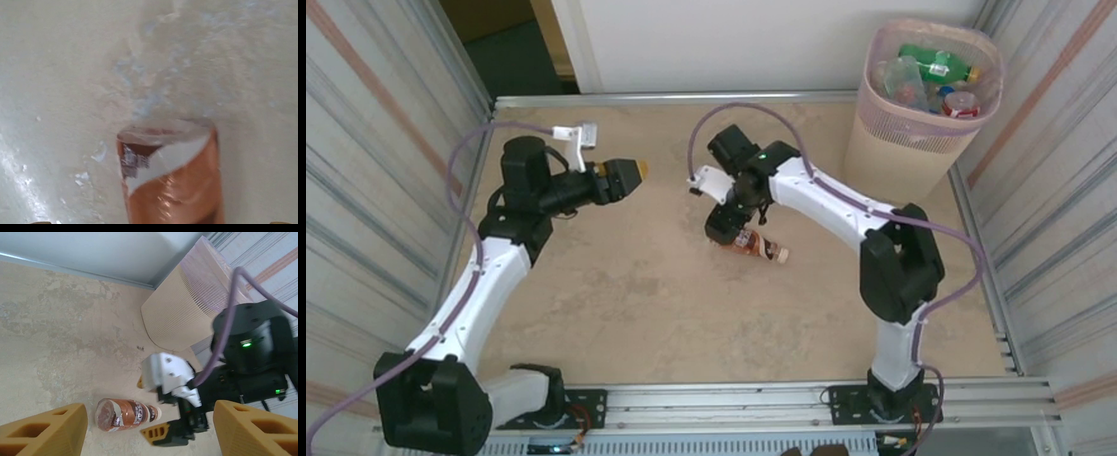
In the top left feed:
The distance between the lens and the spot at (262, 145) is 198 mm.
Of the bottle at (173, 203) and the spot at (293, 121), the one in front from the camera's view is the bottle at (173, 203).
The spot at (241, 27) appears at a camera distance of 196 mm.
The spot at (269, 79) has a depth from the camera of 197 mm.
